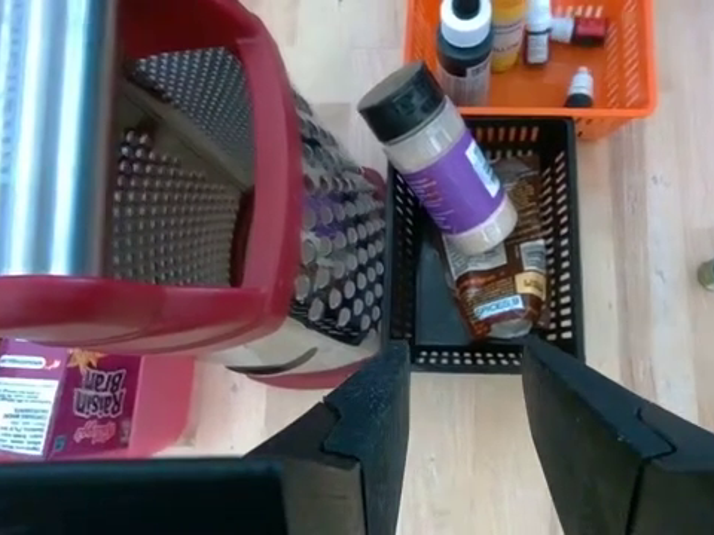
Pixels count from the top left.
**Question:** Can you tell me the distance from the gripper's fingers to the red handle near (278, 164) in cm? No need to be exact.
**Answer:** Roughly 8 cm.

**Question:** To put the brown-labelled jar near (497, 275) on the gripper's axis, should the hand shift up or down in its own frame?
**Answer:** Down.

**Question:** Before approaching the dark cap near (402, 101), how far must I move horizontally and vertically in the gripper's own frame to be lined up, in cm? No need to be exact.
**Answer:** Left by 2 cm; up by 5 cm.

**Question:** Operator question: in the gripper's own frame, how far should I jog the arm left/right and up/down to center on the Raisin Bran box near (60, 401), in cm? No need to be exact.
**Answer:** Left by 20 cm; down by 9 cm.

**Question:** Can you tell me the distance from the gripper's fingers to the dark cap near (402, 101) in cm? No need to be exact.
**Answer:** Roughly 17 cm.

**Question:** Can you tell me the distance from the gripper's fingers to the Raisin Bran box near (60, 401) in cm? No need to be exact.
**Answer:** Roughly 25 cm.

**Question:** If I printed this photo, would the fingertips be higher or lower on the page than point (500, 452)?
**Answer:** Higher.

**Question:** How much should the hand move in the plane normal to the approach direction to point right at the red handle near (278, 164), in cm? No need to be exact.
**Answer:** Left by 5 cm; up by 4 cm.

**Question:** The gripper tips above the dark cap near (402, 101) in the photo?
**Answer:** No.

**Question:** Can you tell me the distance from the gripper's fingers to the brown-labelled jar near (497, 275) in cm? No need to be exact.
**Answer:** Roughly 20 cm.

